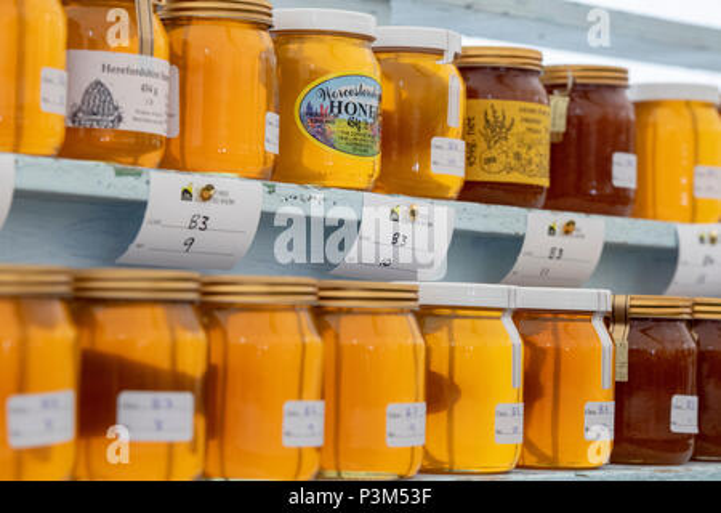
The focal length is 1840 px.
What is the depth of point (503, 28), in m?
1.617
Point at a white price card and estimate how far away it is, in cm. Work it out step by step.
Pixel: (196, 222)
Opposite edges: (117, 260), (261, 202)
Apparent span = √((261 − 117)² + (260 − 202)²) = 155 px
Physical span ≈ 10.1 cm
Distance from the camera = focal length × physical span ÷ apparent span = 1840 × 10.1 ÷ 155 = 119.9 cm
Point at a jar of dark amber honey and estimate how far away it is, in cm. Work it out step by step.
Pixel: (505, 127)
Opposite edges: (500, 47), (510, 204)
Apparent span = √((510 − 500)² + (204 − 47)²) = 157 px
Physical span ≈ 11.9 cm
Distance from the camera = focal length × physical span ÷ apparent span = 1840 × 11.9 ÷ 157 = 139.5 cm
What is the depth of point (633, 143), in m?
1.503
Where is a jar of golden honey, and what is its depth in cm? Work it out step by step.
Pixel: (140, 375)
Opposite edges: (136, 270), (145, 480)
Apparent span = √((145 − 136)² + (480 − 270)²) = 210 px
Physical span ≈ 12.5 cm
Distance from the camera = focal length × physical span ÷ apparent span = 1840 × 12.5 ÷ 210 = 109.5 cm
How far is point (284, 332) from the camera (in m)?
1.143
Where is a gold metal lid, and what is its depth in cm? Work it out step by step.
Pixel: (138, 284)
Opposite edges: (76, 284), (199, 286)
Apparent span = √((199 − 76)² + (286 − 284)²) = 123 px
Physical span ≈ 7.4 cm
Distance from the camera = focal length × physical span ÷ apparent span = 1840 × 7.4 ÷ 123 = 110.7 cm
